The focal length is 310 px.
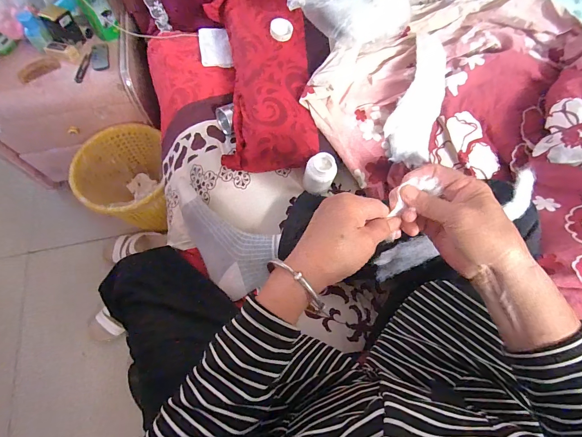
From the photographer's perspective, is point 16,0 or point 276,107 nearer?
point 276,107

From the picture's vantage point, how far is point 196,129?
1.989 ft

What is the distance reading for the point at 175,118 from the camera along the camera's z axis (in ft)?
2.042

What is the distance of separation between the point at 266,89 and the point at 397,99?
228mm

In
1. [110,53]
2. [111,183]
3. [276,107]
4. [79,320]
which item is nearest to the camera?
[276,107]

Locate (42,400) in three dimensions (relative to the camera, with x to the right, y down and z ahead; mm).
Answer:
(-749, 548, 938)

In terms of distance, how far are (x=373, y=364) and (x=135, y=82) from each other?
0.830m

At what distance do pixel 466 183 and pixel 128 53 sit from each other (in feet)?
2.784

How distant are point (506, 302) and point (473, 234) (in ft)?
0.232

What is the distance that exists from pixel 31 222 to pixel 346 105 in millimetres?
1107

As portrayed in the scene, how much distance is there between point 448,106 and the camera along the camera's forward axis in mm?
534

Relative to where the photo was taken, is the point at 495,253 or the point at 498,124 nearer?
the point at 495,253

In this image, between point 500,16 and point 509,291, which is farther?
point 500,16

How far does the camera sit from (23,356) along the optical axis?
929 mm

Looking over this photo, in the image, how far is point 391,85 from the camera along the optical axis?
1.860 ft

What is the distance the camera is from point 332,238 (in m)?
0.273

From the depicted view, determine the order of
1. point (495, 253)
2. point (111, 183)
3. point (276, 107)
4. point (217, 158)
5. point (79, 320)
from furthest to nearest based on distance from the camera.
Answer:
point (79, 320)
point (111, 183)
point (217, 158)
point (276, 107)
point (495, 253)

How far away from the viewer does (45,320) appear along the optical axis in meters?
0.973

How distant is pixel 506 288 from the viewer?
0.277 metres

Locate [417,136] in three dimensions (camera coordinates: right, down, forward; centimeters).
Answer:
(21.4, -13.9, 52.7)

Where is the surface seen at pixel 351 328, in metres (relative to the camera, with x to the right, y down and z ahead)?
(0.099, 0.180, 0.510)

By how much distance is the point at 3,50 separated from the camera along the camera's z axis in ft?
2.614

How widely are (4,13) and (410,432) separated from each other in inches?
49.20
